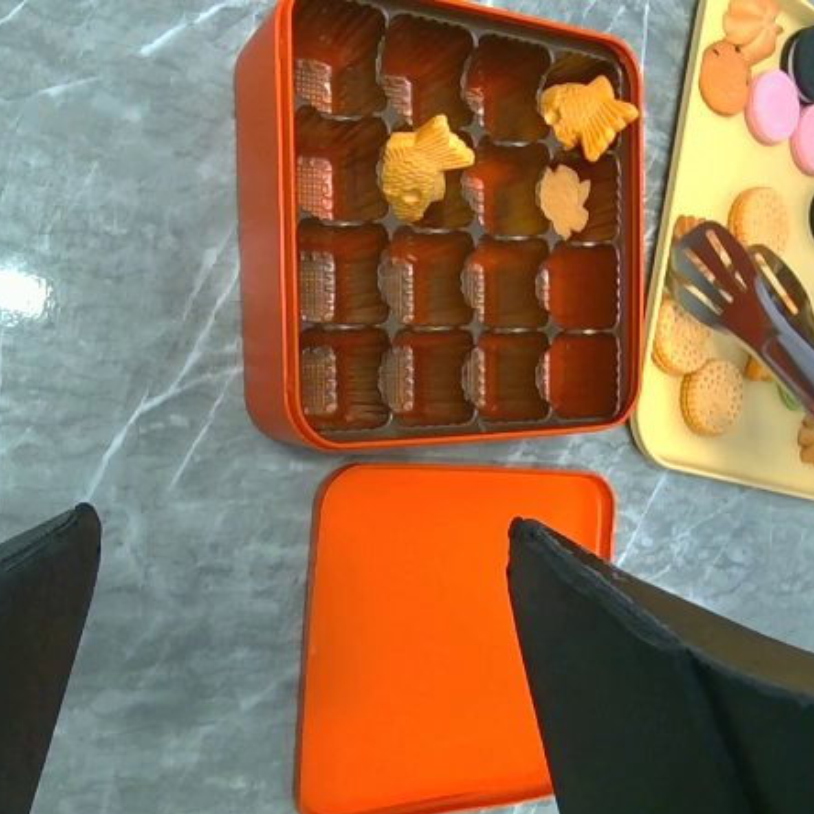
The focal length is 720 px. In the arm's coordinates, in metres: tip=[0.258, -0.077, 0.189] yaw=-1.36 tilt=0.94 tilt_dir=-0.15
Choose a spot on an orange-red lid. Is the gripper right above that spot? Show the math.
Orange-red lid: pixel (418, 728)
Going straight down, the gripper lands at: (138, 474)
Error right in the picture ~ 0.146 m
Error up in the picture ~ -0.136 m
Picture right, in the arm's axes = (cos(yaw), sin(yaw)) = (cos(-1.36), sin(-1.36)) = (0.209, -0.978)
Picture up, in the arm's axes = (-sin(yaw), cos(yaw)) = (0.978, 0.209)
Move = error right * picture right + error up * picture up = 0.146 * (0.209, -0.978) + (-0.136) * (0.978, 0.209) = (-0.102, -0.171) m
Goal = tip + move = (0.258, -0.077) + (-0.102, -0.171) = (0.156, -0.248) m
Distance to move = sqrt((-0.102)**2 + (-0.171)**2) = 0.199 m
Lined up (within 0.02 m)? 0.199 >= 0.02, so no
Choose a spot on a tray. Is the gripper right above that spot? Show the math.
Tray: pixel (338, 74)
Going straight down, the gripper lands at: (138, 474)
Error right in the picture ~ 0.083 m
Error up in the picture ~ 0.181 m
Picture right, in the arm's axes = (cos(yaw), sin(yaw)) = (cos(-1.36), sin(-1.36)) = (0.209, -0.978)
Picture up, in the arm's axes = (-sin(yaw), cos(yaw)) = (0.978, 0.209)
Move = error right * picture right + error up * picture up = 0.083 * (0.209, -0.978) + 0.181 * (0.978, 0.209) = (0.194, -0.043) m
Goal = tip + move = (0.258, -0.077) + (0.194, -0.043) = (0.452, -0.120) m
Distance to move = sqrt(0.194**2 + (-0.043)**2) = 0.199 m
Lined up (within 0.02 m)? 0.199 >= 0.02, so no
